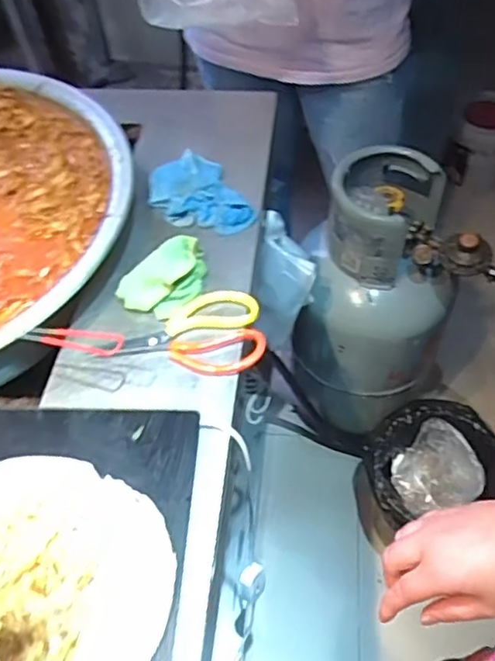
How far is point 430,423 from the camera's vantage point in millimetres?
1176

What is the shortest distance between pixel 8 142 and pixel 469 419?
0.931 metres

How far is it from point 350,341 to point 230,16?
1.831 feet

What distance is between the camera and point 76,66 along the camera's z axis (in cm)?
240.7

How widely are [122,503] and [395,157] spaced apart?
773 millimetres

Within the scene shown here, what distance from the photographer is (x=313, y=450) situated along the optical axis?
4.744 ft

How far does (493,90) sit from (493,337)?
79.5 cm

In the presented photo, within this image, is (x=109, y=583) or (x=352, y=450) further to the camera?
(x=352, y=450)

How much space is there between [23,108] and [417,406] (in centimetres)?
86.1

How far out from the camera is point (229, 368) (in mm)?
662

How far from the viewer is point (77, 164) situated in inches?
32.67

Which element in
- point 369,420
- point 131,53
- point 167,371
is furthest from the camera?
point 131,53

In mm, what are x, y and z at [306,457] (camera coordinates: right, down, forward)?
(141, 301, 1433)

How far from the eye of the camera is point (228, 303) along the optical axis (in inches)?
27.96

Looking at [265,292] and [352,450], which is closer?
[265,292]

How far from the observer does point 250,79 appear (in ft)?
3.583

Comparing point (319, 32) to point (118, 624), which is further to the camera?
point (319, 32)

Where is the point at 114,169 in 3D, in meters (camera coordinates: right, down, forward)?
(-0.173, -0.209, 0.813)

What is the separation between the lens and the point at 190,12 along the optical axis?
2.830ft

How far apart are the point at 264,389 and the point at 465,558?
37.16 inches

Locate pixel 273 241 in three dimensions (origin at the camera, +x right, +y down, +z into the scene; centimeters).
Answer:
(4.3, -13.9, 97.0)

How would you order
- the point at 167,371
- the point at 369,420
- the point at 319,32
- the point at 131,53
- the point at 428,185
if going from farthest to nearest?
the point at 131,53 → the point at 369,420 → the point at 428,185 → the point at 319,32 → the point at 167,371

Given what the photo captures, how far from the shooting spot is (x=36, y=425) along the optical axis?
0.609 meters
